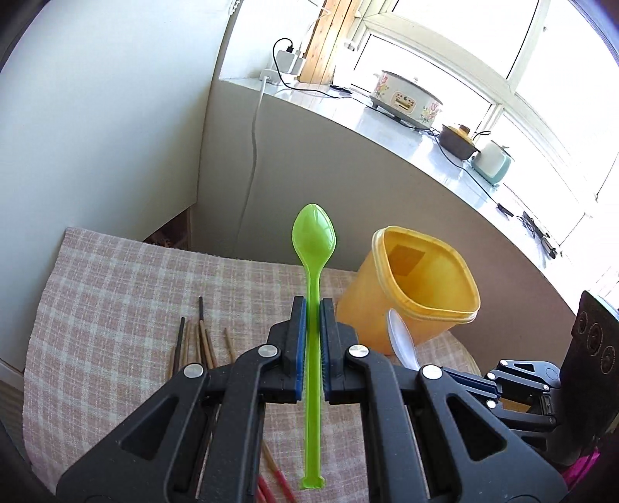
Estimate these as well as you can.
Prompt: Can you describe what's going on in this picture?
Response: A black gripper is holding a green spoon upright above a table with a checked cloth, a yellow container and some chopsticks, with small kitchen appliances on a windowsill behind.

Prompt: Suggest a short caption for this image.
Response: Gripper holding a spoon over a checked tablecloth

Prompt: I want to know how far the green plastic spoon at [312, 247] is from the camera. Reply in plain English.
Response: It's 12.9cm away.

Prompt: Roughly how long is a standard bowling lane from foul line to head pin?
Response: About 18 metres (60 feet)

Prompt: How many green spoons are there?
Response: Just one

